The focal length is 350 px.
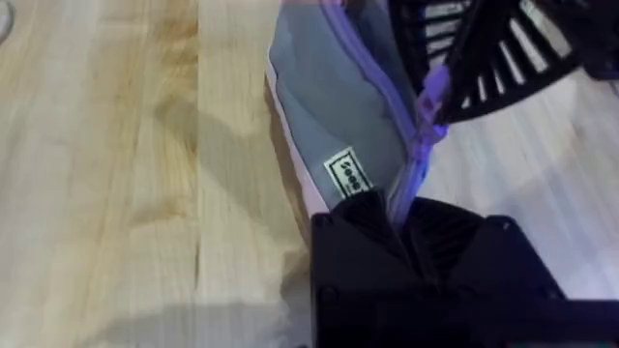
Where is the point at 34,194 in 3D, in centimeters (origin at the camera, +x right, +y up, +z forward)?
(-19.3, -1.2, 25.0)

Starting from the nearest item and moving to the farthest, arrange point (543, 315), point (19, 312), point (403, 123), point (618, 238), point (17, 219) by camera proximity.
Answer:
1. point (543, 315)
2. point (403, 123)
3. point (19, 312)
4. point (17, 219)
5. point (618, 238)

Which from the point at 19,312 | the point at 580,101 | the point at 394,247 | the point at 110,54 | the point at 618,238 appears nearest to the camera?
the point at 394,247

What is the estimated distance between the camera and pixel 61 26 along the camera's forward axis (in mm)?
326

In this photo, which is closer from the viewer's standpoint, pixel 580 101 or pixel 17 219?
pixel 17 219

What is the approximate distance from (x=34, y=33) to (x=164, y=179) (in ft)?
0.660

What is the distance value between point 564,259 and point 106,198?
340 millimetres

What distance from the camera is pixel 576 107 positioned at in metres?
0.337

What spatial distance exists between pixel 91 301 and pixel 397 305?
0.202 metres

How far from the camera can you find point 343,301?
0.405 ft

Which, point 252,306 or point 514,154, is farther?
point 514,154

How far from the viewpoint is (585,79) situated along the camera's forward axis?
0.357m

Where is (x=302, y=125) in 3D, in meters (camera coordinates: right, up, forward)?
(-0.003, 0.032, 0.216)

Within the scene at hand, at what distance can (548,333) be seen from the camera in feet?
0.344

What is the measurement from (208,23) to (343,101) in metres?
0.213

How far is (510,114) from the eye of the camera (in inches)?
12.81

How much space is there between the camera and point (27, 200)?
9.76 inches

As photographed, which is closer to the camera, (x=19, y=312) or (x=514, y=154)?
(x=19, y=312)

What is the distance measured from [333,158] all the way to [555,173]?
21.8cm

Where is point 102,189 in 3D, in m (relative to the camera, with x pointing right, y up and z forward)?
(-0.149, -0.009, 0.256)

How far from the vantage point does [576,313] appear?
10.2cm

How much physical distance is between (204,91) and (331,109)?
5.77 inches

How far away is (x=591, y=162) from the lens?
309 mm
